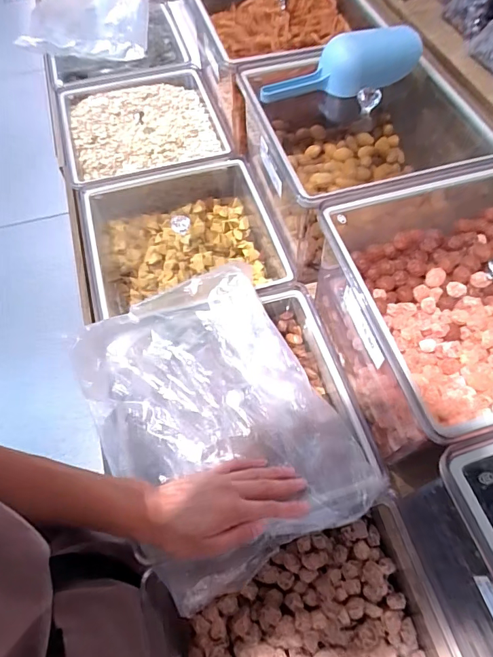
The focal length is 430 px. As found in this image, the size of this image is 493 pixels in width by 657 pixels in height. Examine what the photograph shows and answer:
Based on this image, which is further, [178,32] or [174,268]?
[178,32]

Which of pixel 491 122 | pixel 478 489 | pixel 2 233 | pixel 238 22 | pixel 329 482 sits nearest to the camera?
pixel 478 489

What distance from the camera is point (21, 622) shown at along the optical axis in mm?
231

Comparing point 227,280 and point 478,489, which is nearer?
point 478,489

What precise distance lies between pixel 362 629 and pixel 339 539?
0.097m

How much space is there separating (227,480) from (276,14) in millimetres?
776

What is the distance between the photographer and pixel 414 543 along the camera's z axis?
49.5 centimetres

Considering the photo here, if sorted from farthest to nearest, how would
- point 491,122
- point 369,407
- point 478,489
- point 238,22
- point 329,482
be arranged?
point 238,22 > point 491,122 > point 369,407 > point 329,482 > point 478,489

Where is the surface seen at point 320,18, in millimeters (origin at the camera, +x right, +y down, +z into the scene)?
(142, -593, 818)

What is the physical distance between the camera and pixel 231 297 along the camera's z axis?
0.597m

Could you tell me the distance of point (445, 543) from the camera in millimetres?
427

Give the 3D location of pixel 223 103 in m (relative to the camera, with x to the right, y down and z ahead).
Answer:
(-0.052, -0.496, 0.942)

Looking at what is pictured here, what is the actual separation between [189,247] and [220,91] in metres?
0.393

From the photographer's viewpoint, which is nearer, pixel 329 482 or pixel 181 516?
pixel 181 516

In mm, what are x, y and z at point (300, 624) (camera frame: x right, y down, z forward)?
(62, 341, 493)

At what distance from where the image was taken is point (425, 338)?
1.763 ft

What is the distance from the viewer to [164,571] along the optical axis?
44.5cm

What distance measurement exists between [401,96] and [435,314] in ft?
1.362

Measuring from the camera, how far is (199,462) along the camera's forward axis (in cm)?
50.9

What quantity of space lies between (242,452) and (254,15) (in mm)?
749

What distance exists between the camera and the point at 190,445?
51.8cm

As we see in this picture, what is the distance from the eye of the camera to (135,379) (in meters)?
0.539

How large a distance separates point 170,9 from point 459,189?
0.926 m
